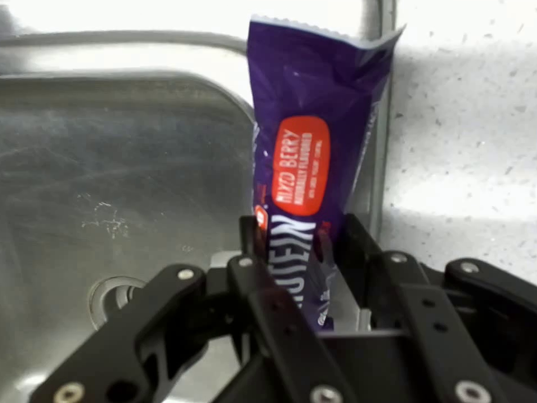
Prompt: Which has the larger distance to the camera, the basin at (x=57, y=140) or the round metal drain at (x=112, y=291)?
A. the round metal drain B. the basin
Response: A. the round metal drain

